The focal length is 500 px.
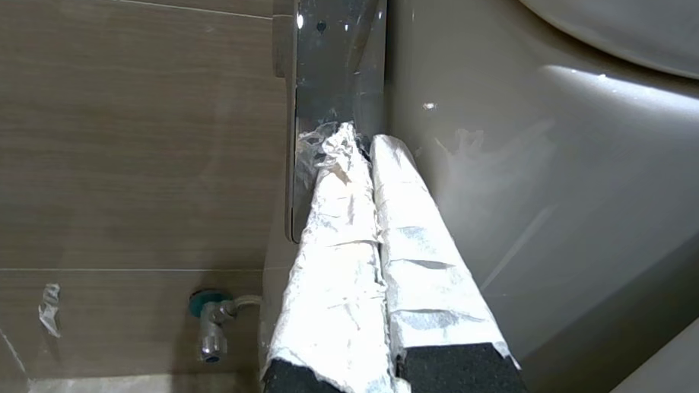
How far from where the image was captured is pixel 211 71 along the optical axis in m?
0.364

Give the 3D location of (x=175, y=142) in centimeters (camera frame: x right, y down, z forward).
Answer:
(-14.9, -4.6, 40.7)

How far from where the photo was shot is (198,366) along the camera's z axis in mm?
725

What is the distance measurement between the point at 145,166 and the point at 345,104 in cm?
33.0

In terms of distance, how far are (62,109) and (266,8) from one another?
0.174 m

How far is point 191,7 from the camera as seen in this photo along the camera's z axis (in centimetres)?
32.2

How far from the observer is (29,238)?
1.482 ft

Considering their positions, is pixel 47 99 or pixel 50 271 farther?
pixel 50 271

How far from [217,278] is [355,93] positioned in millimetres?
470

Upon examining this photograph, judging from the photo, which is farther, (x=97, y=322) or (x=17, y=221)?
(x=97, y=322)

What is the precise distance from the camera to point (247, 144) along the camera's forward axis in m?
0.429

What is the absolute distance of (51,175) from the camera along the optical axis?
40.0cm

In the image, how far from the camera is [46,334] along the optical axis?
1.905ft

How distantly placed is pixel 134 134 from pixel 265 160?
0.117 meters

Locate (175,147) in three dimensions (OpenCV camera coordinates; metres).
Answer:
(-0.151, -0.042, 0.412)

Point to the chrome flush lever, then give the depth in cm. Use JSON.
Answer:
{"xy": [336, 18], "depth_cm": 13.5}

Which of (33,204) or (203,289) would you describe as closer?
(33,204)

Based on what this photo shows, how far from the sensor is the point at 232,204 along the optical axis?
0.481 metres
